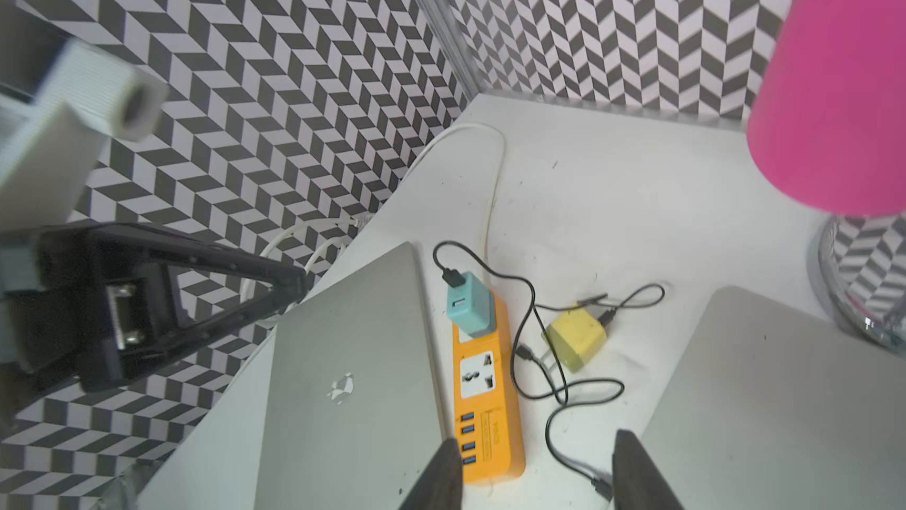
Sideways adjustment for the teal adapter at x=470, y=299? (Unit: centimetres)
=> Left: 2.8 centimetres
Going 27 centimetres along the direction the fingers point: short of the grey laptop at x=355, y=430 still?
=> No
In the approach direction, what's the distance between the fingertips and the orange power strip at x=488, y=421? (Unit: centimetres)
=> About 13.7 centimetres
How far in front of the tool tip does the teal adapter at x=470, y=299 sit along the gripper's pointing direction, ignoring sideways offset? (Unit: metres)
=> About 0.196 metres
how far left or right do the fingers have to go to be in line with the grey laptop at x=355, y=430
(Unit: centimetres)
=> Left: 14.5 centimetres
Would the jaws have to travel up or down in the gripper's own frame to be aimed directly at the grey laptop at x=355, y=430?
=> Down
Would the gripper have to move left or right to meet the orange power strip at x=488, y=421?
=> Left
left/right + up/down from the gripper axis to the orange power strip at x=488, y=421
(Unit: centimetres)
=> Left: 1.2 centimetres / down: 15.9 centimetres
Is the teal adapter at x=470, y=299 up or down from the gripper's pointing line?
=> Down
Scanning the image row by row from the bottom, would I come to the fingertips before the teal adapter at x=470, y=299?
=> Yes
